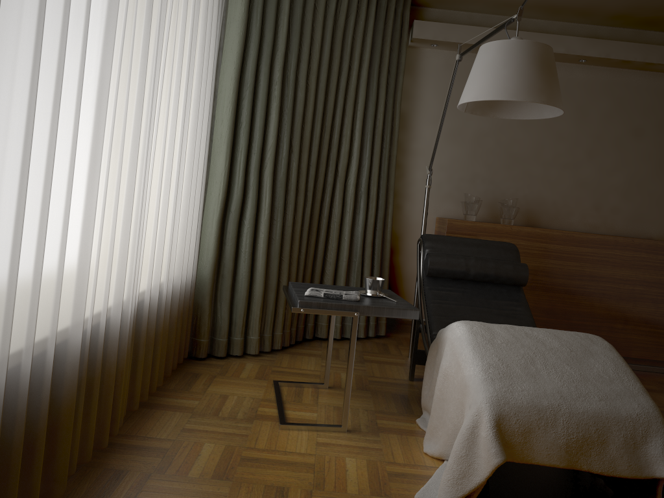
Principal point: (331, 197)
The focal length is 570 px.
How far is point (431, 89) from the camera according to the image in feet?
14.3

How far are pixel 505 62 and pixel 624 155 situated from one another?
99.1 inches

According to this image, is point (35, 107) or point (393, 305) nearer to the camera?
point (35, 107)

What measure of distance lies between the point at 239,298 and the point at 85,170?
1.76m

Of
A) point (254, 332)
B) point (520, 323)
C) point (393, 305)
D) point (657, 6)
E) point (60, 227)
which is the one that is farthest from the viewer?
point (657, 6)

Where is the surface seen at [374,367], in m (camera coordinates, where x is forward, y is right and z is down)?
(3.32, 0.25, 0.99)

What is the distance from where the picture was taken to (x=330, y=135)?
3.75 m

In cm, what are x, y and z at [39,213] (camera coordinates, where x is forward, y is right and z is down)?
(134, -68, 4)

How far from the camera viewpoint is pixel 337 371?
3.17 meters

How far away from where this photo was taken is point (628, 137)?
4.35 meters

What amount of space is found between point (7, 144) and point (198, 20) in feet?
5.02

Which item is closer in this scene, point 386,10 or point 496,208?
point 386,10

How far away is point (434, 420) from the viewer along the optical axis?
223 cm

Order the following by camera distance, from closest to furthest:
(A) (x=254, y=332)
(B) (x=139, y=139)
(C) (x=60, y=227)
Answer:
(C) (x=60, y=227), (B) (x=139, y=139), (A) (x=254, y=332)

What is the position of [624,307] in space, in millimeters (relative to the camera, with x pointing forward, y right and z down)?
(3907, 1993, 748)

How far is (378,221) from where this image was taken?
4.03 m

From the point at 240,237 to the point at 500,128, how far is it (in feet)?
7.38

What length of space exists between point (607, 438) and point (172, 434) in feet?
4.95

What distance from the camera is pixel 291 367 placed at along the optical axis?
3159 millimetres

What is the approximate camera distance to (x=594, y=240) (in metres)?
3.91

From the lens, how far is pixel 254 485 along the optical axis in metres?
1.84

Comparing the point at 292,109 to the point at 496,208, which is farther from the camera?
the point at 496,208

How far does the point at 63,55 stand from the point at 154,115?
2.48 ft
